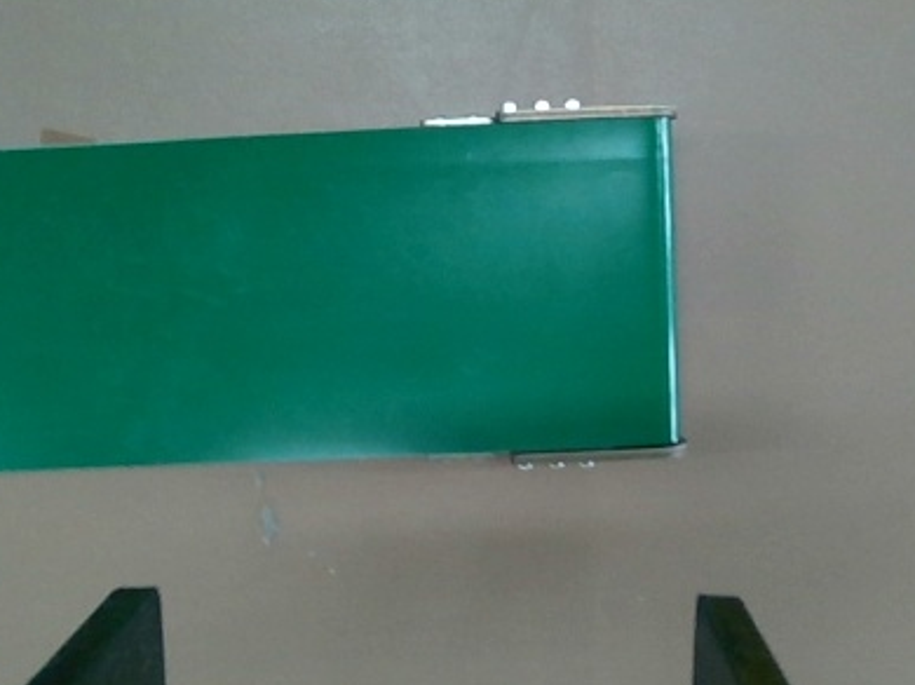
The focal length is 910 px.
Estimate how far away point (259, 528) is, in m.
0.491
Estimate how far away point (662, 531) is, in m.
0.489
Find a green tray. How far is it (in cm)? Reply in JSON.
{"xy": [414, 289], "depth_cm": 41.0}
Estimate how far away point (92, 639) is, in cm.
13.1
